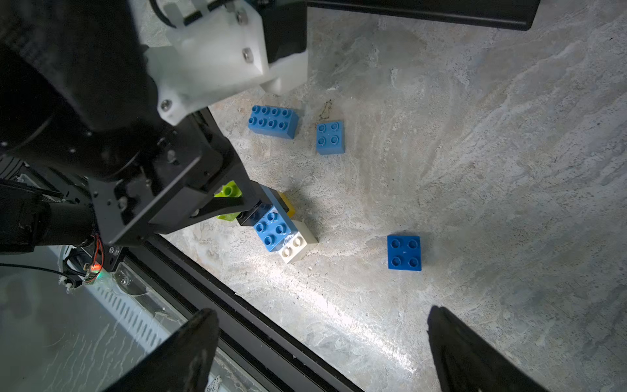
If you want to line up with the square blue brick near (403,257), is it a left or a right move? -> Right
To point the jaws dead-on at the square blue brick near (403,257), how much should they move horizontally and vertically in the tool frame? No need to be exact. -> 8 centimeters to the right, then 7 centimeters down
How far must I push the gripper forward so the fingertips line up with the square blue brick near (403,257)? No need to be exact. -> 11 centimeters
